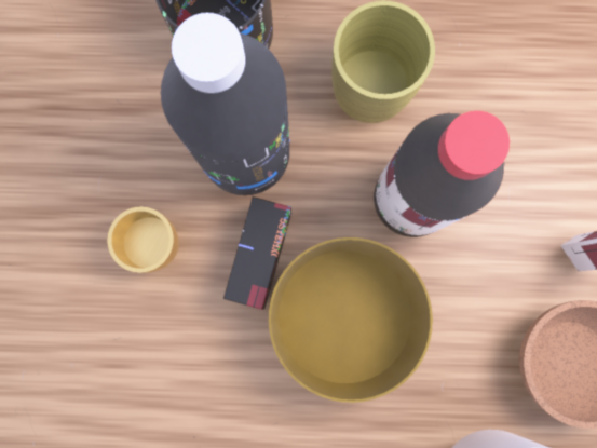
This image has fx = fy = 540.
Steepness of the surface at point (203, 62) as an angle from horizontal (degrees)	0
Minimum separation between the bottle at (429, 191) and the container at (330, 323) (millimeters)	18
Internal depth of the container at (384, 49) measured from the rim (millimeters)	56
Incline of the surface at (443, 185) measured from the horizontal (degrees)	61
